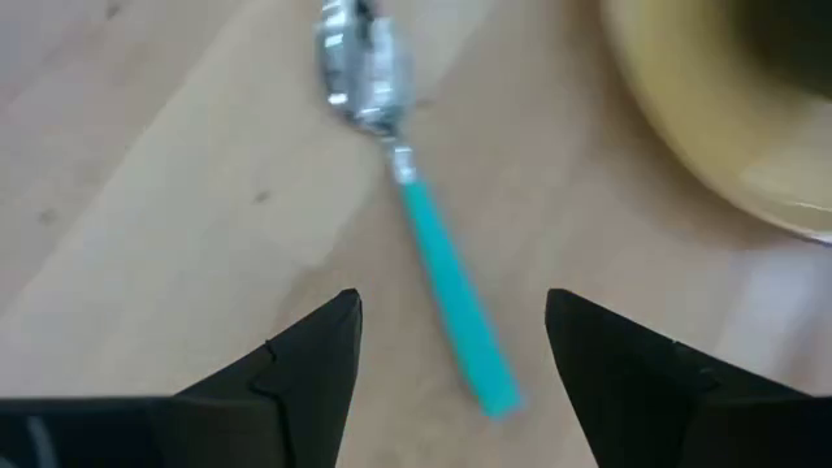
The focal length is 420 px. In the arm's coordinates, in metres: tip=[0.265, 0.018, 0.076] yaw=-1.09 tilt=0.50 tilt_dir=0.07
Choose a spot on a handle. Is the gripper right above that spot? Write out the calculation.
Handle: pixel (453, 306)
Going straight down, the gripper lands at: (400, 299)
Error right in the picture ≈ 0.024 m
Error up in the picture ≈ -0.004 m
Picture right, in the arm's axes = (cos(yaw), sin(yaw)) = (cos(-1.09), sin(-1.09)) = (0.462, -0.887)
Picture up, in the arm's axes = (-sin(yaw), cos(yaw)) = (0.887, 0.462)
Move = error right × picture right + error up × picture up = 0.024 × (0.462, -0.887) + (-0.004) × (0.887, 0.462) = (0.008, -0.023) m
Target = tip + move = (0.265, 0.018) + (0.008, -0.023) = (0.273, -0.005) m
Distance to move = √(0.008² + (-0.023)²) = 0.024 m
Lined up (within 0.02 m)? 0.024 ≥ 0.02, so no
